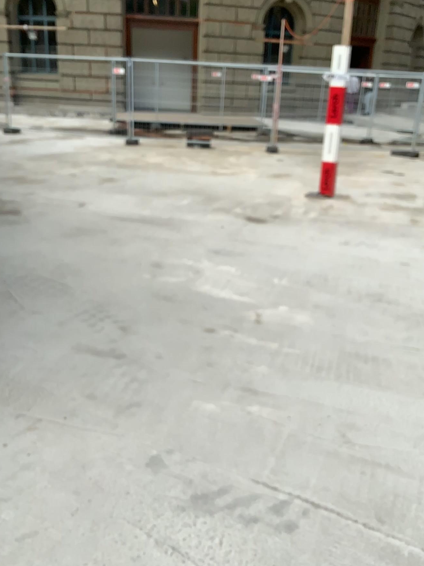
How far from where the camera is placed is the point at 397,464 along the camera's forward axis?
2.14 metres

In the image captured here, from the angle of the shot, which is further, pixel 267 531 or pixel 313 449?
pixel 313 449

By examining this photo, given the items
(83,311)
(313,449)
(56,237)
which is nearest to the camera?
(313,449)

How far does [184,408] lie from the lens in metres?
2.44

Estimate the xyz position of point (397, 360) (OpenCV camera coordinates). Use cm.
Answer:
(107, 44, 300)

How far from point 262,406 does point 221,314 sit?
42.6 inches

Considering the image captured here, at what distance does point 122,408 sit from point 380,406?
1.24 meters

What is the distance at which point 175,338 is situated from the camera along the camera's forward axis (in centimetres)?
313

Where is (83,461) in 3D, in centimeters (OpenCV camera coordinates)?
(-50, 70, 205)

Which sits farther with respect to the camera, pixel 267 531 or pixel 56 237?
pixel 56 237

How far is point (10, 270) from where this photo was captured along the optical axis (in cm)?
399

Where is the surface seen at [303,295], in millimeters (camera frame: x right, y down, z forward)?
(682, 89, 3882)

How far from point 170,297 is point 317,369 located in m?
1.29

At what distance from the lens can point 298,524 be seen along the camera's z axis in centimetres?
182

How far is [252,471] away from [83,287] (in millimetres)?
2159

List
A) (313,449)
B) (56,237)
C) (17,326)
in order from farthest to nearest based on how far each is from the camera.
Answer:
1. (56,237)
2. (17,326)
3. (313,449)

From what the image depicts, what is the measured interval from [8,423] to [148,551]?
0.92 metres

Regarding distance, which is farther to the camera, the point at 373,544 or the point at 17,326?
the point at 17,326

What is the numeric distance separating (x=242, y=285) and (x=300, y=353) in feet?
3.57

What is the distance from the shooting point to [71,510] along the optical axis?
1820 millimetres

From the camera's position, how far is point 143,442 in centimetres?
219

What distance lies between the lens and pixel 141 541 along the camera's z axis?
171cm

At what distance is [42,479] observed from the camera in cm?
195
